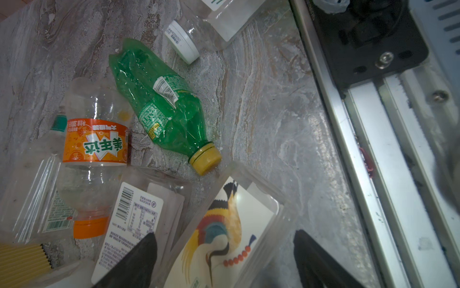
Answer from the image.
How far back from the lens is the bottle at pixel <160, 96>?
a: 16.5 cm
b: 8.4 cm
c: 4.3 cm
Answer:
a
In the wrist view, how should the gripper be shifted to sit in line with the bottle at pixel <160, 96>?
a: left: 6.7 cm, up: 5.7 cm
b: left: 6.7 cm, down: 5.7 cm
c: right: 6.7 cm, up: 5.7 cm
d: right: 6.7 cm, down: 5.7 cm
Answer:
a
